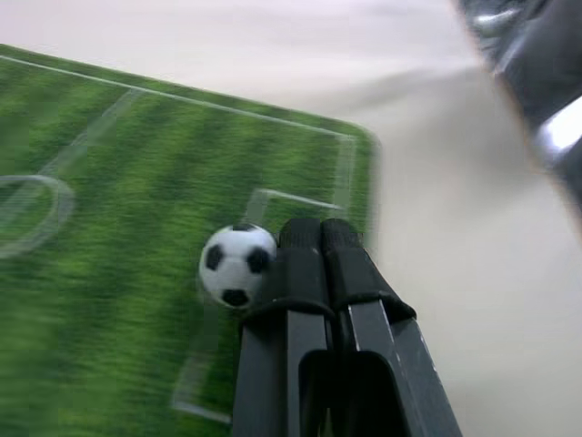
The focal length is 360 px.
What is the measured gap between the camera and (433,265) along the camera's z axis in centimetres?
12.4

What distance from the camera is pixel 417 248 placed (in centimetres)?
12.8

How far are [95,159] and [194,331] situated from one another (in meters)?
0.086

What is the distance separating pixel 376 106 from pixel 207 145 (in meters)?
0.099

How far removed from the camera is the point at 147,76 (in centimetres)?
19.8

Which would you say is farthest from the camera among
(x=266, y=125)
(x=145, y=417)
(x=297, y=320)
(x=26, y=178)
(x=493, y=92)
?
(x=493, y=92)

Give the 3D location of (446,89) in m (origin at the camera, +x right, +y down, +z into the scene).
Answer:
(0.099, -0.082, 0.225)

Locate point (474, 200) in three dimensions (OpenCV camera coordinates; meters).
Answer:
(0.078, -0.008, 0.151)

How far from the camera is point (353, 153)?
163 millimetres

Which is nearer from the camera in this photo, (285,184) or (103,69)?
(285,184)

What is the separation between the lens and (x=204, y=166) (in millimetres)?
146

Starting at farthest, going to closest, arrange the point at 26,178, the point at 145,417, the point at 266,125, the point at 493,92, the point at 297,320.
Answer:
the point at 493,92
the point at 266,125
the point at 26,178
the point at 145,417
the point at 297,320

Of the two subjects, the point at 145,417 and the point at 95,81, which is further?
the point at 95,81

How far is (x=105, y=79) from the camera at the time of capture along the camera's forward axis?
0.616ft

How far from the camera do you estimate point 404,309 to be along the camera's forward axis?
6.6 centimetres

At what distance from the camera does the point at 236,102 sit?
0.599 feet

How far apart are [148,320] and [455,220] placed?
116mm

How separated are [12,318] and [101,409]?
0.037 meters

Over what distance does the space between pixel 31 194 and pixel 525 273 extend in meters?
0.175

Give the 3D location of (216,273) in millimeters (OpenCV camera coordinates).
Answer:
(-19, 13, 90)

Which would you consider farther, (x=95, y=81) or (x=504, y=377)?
(x=95, y=81)

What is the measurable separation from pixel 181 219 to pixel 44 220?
0.141 feet

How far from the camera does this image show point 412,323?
2.59 inches
